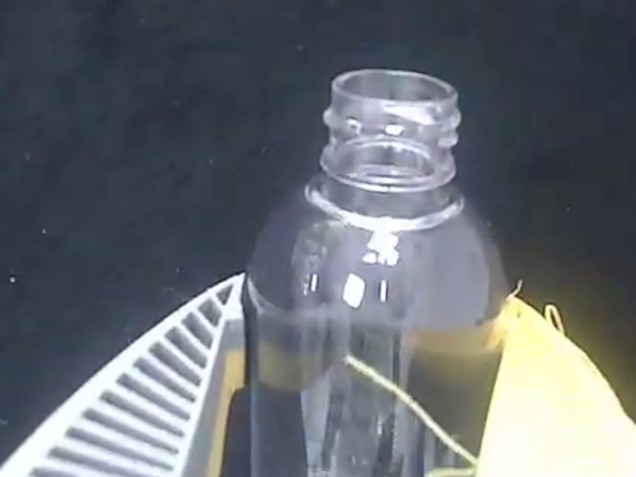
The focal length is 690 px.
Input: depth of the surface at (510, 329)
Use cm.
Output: about 12 cm
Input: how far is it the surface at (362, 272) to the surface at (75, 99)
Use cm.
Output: about 10 cm
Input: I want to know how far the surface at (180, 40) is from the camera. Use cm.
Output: about 18 cm
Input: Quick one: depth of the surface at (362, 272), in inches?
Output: about 4 in
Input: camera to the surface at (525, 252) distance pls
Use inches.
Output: about 7 in
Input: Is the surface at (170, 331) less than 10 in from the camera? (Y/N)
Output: Y
